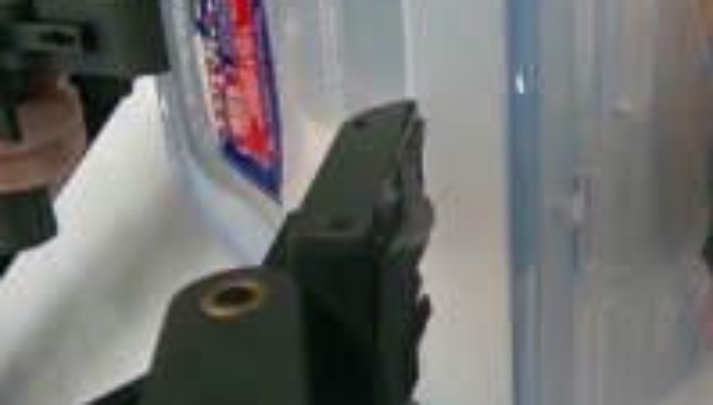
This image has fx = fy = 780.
Operator: Camera distance of the spot at 356,327? No need to be exact.
Robot: 73mm
Operator: I'm trying to figure out if the spot at 535,338 or the spot at 245,363 is closer to the camera. Which?
Robot: the spot at 245,363
Operator: Depth to the spot at 553,310, please. No need to be exact.
Robot: 83mm
